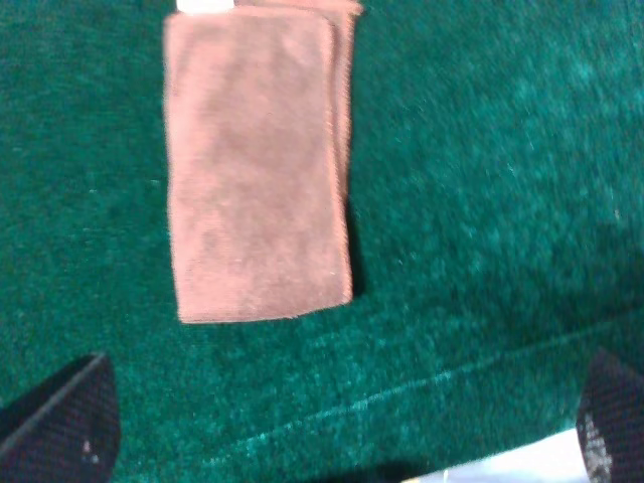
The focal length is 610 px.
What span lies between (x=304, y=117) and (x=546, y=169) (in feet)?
0.465

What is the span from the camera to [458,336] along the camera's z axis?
1.198 feet

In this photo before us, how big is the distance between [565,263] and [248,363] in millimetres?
196

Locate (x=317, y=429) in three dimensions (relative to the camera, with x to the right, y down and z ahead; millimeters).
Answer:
(-3, 116, 374)

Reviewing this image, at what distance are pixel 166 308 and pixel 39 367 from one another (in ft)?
0.276

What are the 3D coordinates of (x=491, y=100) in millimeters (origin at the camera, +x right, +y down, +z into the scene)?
(95, -78, 345)

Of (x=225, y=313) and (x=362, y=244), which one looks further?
(x=362, y=244)

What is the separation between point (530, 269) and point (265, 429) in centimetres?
18.5

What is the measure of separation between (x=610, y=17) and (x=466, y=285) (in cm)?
16.7

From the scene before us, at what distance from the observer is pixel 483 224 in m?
0.355

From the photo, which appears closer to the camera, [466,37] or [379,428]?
[466,37]

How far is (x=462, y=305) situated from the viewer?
0.362 m

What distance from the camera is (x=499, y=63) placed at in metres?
0.342

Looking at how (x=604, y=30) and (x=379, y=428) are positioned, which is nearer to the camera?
(x=604, y=30)

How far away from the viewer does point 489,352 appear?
1.203 ft

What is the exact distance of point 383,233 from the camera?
14.00 inches

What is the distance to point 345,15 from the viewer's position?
33.1 cm

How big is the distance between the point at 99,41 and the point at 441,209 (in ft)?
0.699

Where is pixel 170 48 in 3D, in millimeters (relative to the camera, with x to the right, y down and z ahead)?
(-79, -99, 321)

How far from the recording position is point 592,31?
341 millimetres

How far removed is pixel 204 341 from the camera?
0.366m
